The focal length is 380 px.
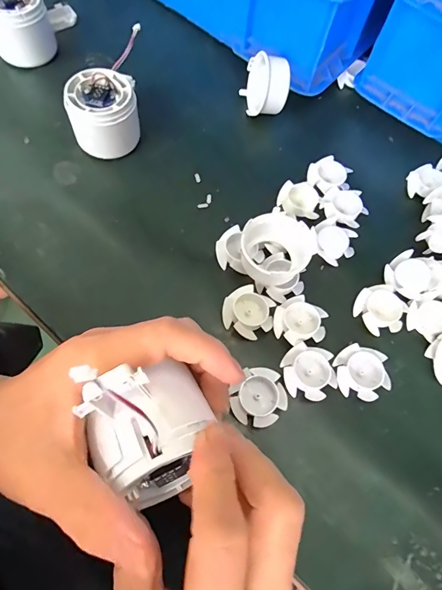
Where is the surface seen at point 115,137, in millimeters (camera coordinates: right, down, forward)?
(-92, -138, 329)

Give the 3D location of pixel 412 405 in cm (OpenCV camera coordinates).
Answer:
(14.6, 8.4, 28.5)

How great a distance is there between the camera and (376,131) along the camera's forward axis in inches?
15.57

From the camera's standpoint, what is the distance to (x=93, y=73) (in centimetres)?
32.2

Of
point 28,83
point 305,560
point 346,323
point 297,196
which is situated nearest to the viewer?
point 305,560

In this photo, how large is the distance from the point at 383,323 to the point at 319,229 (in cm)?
9.6

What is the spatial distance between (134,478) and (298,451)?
0.151m

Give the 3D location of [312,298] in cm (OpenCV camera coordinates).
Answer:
(7.5, 0.3, 30.9)

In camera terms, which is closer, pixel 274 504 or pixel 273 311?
pixel 274 504

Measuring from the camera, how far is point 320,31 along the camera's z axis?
33.5 centimetres

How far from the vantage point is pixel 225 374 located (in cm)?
16.9

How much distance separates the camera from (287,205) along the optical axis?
340 millimetres

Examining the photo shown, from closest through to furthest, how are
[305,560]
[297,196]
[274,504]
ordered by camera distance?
[274,504]
[305,560]
[297,196]

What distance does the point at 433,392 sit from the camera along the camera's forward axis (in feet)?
0.954

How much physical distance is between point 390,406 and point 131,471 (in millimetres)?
210

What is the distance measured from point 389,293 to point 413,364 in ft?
0.195

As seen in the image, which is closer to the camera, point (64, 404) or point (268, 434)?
point (64, 404)

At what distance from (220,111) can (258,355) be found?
0.262m

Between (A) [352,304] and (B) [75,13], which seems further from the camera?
(B) [75,13]

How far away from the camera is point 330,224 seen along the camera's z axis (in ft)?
1.093

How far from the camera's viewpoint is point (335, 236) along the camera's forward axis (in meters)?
0.330

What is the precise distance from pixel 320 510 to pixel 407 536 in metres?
0.059

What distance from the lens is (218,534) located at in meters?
0.127
